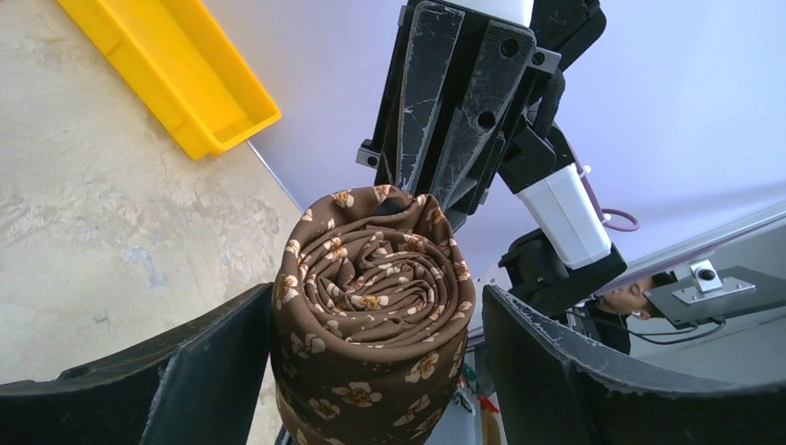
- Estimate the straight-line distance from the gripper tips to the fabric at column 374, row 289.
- The fabric at column 374, row 289 sits 1.4 inches from the gripper's fingertips.
